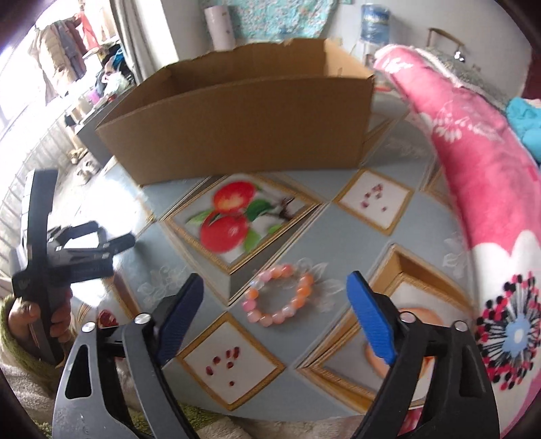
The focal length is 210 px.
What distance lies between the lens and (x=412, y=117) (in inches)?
9.99

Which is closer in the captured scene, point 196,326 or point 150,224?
point 196,326

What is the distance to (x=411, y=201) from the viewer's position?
17.4 cm

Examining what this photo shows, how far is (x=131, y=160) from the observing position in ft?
0.632

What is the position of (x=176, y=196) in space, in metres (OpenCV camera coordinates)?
(-0.105, -0.027, 0.210)

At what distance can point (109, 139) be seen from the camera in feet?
0.546

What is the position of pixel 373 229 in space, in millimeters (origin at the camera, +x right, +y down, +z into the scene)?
(85, 7, 165)

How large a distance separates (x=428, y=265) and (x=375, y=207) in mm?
73

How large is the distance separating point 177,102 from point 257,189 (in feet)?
0.361

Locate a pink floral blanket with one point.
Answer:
[479, 176]

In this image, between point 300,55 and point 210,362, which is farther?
point 300,55

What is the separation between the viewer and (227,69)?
272 millimetres

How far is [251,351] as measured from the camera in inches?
4.93

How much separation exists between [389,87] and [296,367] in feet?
1.640

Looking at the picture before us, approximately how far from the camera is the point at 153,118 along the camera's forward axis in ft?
0.485

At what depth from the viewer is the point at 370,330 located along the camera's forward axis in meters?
0.076

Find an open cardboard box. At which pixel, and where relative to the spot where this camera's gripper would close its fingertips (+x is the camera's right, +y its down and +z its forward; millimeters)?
[236, 124], offset (-31, -114, 25)

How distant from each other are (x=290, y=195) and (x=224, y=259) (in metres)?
0.083

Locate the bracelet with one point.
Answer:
(278, 294)

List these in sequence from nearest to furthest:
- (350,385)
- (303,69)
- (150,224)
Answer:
(350,385), (150,224), (303,69)
